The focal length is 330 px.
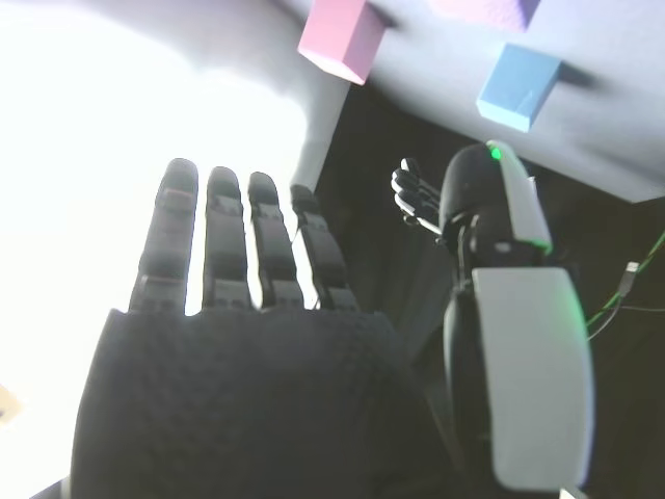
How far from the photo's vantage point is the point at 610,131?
0.342m

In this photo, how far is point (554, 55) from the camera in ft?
0.805

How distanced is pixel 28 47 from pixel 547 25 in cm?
43.8

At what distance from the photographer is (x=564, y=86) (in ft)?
0.956

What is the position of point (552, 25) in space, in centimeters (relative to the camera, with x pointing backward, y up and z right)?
(-21.0, 16.3, 14.7)

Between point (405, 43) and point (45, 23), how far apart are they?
1.203ft

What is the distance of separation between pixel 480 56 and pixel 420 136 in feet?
1.770

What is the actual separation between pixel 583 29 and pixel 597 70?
59 millimetres

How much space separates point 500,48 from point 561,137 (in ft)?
0.773

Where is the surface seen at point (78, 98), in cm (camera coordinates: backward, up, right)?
(-33.2, 17.9, -27.0)

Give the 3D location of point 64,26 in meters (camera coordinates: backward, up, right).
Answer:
(-0.297, 0.234, -0.261)

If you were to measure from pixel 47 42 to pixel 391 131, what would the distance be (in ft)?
2.393

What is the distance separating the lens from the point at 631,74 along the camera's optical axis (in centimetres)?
22.0

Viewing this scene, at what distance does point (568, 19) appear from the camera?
7.66 inches

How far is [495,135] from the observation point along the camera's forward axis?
625 mm

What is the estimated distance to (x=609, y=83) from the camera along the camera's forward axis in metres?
0.248

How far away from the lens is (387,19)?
13.10 inches

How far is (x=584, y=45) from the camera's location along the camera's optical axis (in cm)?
21.3
